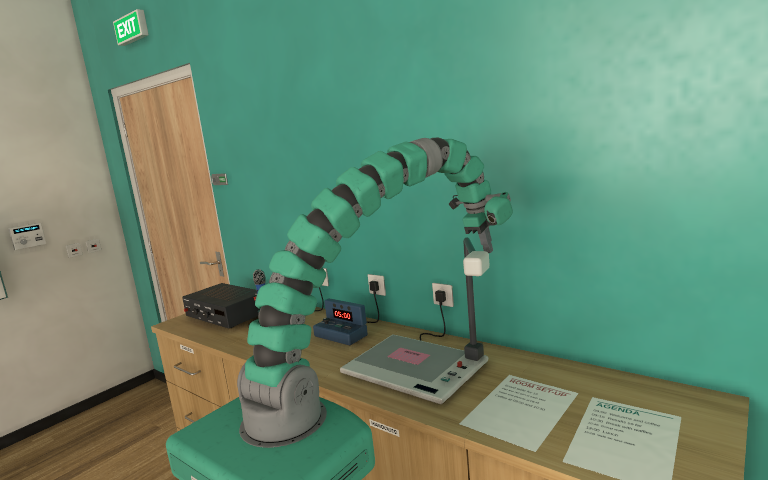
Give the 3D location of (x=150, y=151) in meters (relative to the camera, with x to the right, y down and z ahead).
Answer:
(-1.459, -0.553, 2.968)

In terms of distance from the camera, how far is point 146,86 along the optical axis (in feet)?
9.152

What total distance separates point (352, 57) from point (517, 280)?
1.015 meters

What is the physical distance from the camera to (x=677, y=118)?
1199 mm

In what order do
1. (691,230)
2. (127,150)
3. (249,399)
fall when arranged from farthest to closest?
(127,150) → (691,230) → (249,399)

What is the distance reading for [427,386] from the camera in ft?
4.630

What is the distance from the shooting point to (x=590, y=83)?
130.4 cm

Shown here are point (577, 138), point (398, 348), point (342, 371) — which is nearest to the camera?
point (577, 138)

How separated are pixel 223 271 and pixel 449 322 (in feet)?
5.046

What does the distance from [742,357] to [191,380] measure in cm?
202.2

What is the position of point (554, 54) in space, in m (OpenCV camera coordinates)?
(0.482, -0.525, 1.343)

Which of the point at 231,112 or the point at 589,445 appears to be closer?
the point at 589,445

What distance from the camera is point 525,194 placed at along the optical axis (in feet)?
4.896

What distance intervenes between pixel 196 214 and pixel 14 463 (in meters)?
1.790

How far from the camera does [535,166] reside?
1452 millimetres

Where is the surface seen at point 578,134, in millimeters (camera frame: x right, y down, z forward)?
(554, -301, 1354)

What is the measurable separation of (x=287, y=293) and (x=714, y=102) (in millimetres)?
1102

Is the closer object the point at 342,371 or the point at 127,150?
the point at 342,371

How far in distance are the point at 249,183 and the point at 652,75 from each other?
5.837ft

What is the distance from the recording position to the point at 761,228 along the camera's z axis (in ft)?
3.762

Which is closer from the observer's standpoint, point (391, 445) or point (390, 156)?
point (390, 156)

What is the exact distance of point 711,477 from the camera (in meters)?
0.993

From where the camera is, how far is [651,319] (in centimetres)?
134.9
